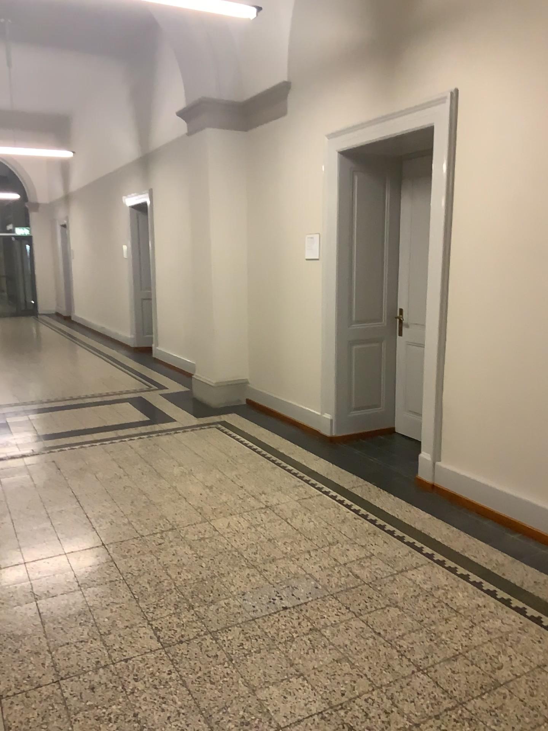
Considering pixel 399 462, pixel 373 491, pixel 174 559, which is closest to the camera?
pixel 174 559

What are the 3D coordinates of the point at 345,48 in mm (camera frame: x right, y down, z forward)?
(538, -2292, 4512)

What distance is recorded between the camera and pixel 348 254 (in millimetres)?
4742

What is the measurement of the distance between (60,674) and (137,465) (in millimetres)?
2266

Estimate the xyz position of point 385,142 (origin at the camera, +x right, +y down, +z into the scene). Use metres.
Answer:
(0.79, -1.52, 4.29)

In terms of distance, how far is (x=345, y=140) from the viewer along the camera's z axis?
4.51 meters

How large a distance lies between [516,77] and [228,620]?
307 centimetres

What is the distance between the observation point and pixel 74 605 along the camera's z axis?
8.87 ft

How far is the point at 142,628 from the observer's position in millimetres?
2535

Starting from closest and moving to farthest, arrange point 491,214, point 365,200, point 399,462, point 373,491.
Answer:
point 491,214, point 373,491, point 399,462, point 365,200

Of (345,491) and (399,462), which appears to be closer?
(345,491)

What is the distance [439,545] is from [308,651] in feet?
3.76

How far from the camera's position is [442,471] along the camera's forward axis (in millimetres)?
3984

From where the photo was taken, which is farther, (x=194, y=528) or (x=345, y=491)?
(x=345, y=491)

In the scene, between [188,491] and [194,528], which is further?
[188,491]

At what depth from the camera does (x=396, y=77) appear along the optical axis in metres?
4.09

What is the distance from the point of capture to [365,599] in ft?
9.00

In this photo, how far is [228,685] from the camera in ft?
7.26

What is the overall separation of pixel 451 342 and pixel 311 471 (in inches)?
53.7

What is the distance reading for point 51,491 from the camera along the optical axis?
4020 millimetres

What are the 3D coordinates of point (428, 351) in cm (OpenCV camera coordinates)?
(101, -4, 394)

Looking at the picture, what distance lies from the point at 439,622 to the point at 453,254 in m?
2.18

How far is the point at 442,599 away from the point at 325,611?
54 centimetres
